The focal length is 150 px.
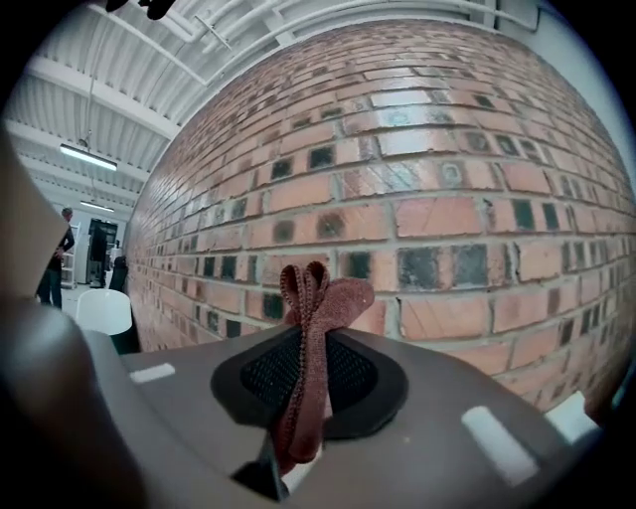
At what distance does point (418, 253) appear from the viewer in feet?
0.514

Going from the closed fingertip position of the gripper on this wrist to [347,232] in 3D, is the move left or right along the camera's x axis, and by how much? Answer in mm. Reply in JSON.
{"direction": "right", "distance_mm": 48}

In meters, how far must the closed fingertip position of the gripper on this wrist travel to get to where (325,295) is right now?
0.025

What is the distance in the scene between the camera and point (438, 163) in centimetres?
15.4

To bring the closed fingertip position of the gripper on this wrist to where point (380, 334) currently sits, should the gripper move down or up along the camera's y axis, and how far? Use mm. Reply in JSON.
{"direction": "down", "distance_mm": 48}

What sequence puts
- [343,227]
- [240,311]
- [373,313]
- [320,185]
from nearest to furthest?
[373,313] → [343,227] → [320,185] → [240,311]

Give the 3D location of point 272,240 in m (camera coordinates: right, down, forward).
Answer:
(-0.071, -0.018, 0.238)

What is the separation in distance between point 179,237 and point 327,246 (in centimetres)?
52.5

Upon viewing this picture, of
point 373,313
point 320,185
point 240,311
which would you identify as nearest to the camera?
point 373,313

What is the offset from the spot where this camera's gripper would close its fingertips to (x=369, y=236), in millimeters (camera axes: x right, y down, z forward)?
(73, -72, 75)

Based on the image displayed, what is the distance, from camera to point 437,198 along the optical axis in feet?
0.501

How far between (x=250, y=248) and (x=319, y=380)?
0.229 metres

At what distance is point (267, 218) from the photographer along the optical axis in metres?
0.249

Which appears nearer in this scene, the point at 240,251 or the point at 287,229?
the point at 287,229

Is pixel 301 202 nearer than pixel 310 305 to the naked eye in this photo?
No

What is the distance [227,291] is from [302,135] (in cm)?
34.1

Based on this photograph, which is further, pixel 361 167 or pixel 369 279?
pixel 361 167

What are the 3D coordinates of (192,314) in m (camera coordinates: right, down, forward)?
(-0.334, 0.171, 0.318)

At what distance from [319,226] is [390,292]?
127 millimetres

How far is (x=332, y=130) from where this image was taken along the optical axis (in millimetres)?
224

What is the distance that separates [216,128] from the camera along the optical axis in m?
0.452

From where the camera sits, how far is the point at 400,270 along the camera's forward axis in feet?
0.533

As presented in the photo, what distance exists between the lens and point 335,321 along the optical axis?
3.94 inches

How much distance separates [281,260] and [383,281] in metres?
0.147

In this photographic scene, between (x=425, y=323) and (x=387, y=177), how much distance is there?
0.628 ft

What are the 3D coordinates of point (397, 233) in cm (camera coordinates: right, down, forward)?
(9.8, -2.2, 16.9)

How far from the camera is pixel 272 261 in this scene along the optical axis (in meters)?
0.233
